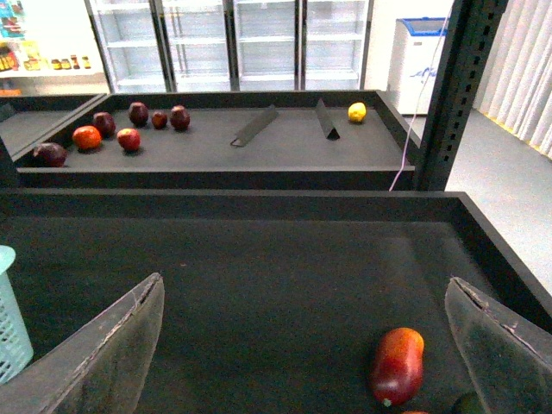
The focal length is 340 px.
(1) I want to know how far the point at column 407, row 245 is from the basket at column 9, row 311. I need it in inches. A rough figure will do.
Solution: 28 in
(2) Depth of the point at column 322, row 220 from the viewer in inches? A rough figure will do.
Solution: 32 in
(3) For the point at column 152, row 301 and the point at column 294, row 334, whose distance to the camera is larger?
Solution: The point at column 294, row 334
